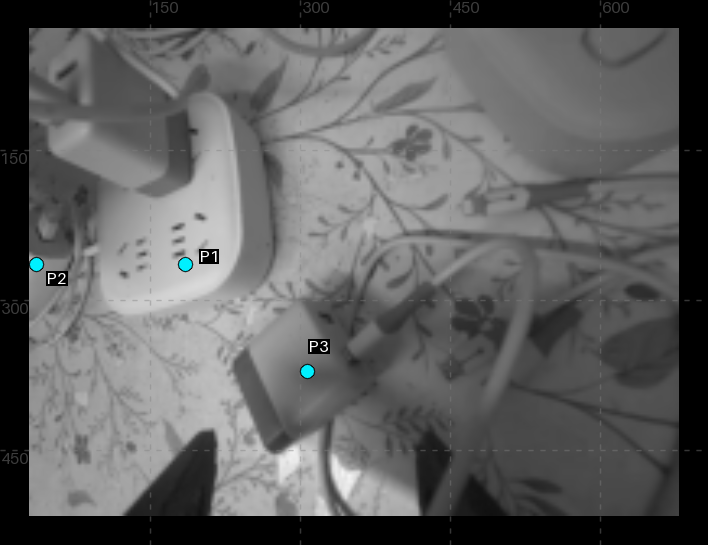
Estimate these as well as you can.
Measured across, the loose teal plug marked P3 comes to 4.7 cm.
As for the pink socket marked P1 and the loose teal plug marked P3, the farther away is the pink socket.
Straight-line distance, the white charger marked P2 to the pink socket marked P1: 13.6 cm.
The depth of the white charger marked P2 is 19.9 cm.
